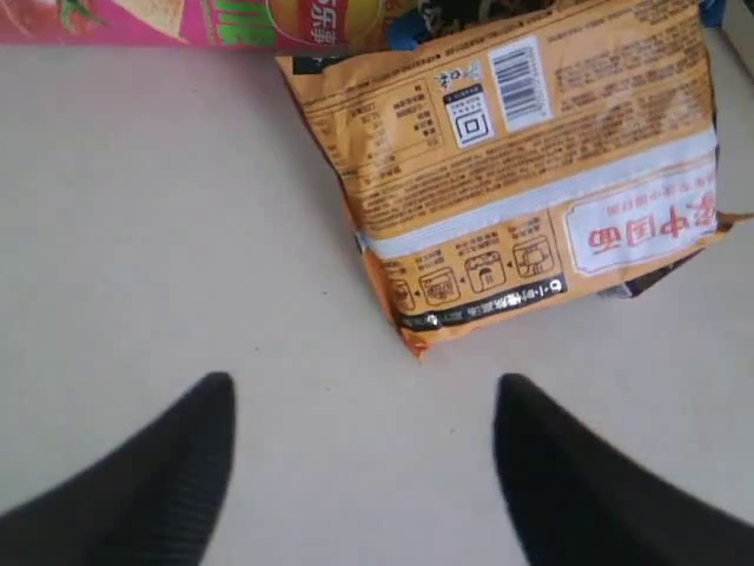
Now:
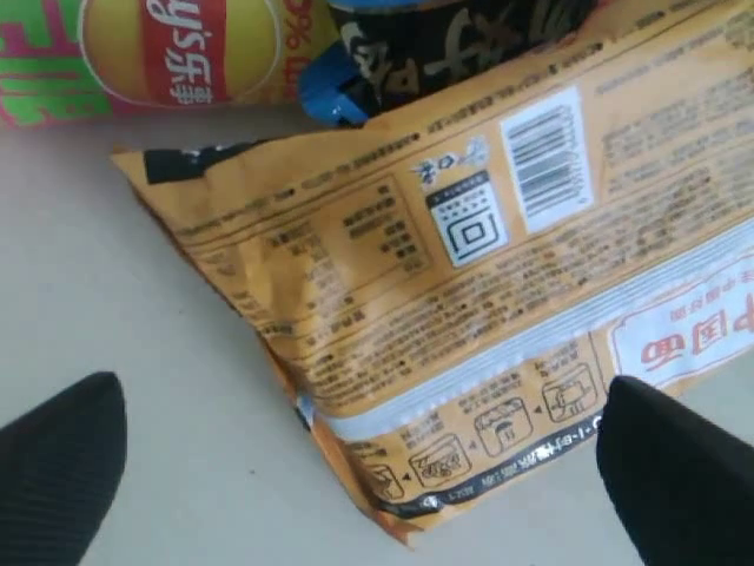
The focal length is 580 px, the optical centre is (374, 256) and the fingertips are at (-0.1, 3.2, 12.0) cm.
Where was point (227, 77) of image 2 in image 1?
[346, 25]
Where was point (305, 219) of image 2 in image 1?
[372, 101]
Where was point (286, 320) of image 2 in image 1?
[355, 166]
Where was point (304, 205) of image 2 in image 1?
[372, 92]
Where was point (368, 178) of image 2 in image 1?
[409, 79]
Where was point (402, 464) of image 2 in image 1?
[415, 281]
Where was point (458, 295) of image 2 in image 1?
[460, 168]
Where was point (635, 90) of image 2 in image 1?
[573, 42]
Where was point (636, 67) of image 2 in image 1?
[573, 27]
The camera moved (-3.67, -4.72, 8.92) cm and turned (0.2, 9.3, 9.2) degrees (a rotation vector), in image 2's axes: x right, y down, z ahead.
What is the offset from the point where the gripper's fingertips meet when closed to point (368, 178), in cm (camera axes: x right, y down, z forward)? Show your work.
In image 1: (409, 79)
Lens distortion: small
With the camera's turn undone = (409, 79) rotated by (-0.2, -9.3, -9.2) degrees = (286, 84)
Parallax in y = 84 − 178 = -94 px
Pixels from centre = 84 − 256 = -172 px
Depth = (focal length × move down − pixels from centre × move ahead) ÷ parallax = (580 × (-4.72) − (-172) × 8.92) ÷ (-94) = (-2737.6 − (-1534.24)) ÷ (-94) = -1203.36 ÷ (-94) = 12.8 cm
Right of the camera = (x − centre x) × depth ÷ focal length = (368 − 374) × 12.8 ÷ 580 = -0.1 cm
Down from the camera = (y − centre y) × depth ÷ focal length = (178 − 256) × 12.8 ÷ 580 = -1.7 cm
From the fingertips = (right, down, depth) − fingertips = (-0.1, -1.7, 12.8) − (-0.1, 3.2, 12.0) = (0.0, -4.9, 0.8) cm
Would the fingertips close on that exact spot? no
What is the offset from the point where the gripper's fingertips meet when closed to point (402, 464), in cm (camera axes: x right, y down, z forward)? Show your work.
In image 1: (415, 281)
Lens distortion: small
With the camera's turn undone = (415, 281) rotated by (-0.2, -9.3, -9.2) degrees = (325, 284)
Parallax in y = 284 − 464 = -180 px
Pixels from centre = 284 − 256 = 28 px
Depth = (focal length × move down − pixels from centre × move ahead) ÷ parallax = (580 × (-4.72) − 28 × 8.92) ÷ (-180) = (-2737.6 − 249.76) ÷ (-180) = -2987.36 ÷ (-180) = 16.6 cm
Right of the camera = (x − centre x) × depth ÷ focal length = (402 − 374) × 16.6 ÷ 580 = 0.8 cm
Down from the camera = (y − centre y) × depth ÷ focal length = (464 − 256) × 16.6 ÷ 580 = 6.0 cm
From the fingertips = (right, down, depth) − fingertips = (0.8, 6.0, 16.6) − (-0.1, 3.2, 12.0) = (0.9, 2.8, 4.6) cm
Would the fingertips close on that exact spot? no
